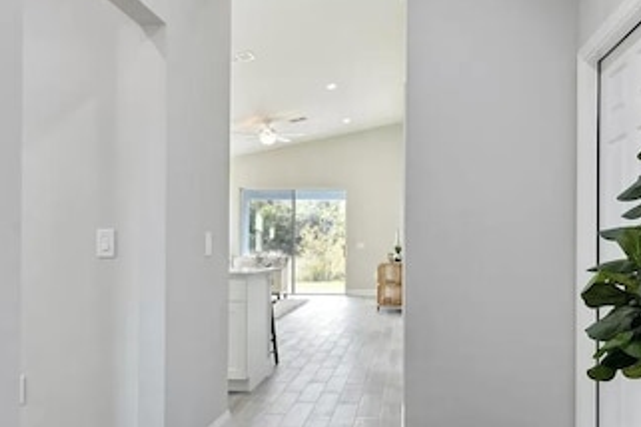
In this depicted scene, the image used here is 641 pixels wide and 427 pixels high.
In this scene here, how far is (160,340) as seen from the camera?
2.72 m

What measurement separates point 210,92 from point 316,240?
9.58 meters

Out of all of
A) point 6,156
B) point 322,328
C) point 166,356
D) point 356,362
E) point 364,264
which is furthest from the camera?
point 364,264

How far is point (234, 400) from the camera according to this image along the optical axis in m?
4.38

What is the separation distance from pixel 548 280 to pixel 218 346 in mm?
1879

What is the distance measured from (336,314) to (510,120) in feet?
21.8

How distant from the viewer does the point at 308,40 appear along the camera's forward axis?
21.6ft

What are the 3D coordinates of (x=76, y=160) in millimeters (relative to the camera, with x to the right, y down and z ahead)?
(-1105, -235, 2868)

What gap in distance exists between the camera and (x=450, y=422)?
3045 mm

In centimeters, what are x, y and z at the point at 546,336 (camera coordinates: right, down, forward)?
(121, 66, 301)

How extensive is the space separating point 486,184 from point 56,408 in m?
2.39

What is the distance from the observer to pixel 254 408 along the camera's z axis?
413cm

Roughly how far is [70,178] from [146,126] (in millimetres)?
447

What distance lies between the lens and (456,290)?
309 centimetres

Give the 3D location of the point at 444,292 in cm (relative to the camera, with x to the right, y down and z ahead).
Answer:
(67, 43, 309)

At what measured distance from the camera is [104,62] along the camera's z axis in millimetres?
2851

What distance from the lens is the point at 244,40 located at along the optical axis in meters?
6.46

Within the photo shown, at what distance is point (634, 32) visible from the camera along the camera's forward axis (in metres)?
2.52

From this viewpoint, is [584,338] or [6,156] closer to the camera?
[6,156]

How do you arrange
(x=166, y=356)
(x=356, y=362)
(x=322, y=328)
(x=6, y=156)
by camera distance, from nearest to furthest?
(x=6, y=156) < (x=166, y=356) < (x=356, y=362) < (x=322, y=328)

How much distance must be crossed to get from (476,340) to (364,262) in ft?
31.0

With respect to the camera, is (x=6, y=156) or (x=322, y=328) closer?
(x=6, y=156)
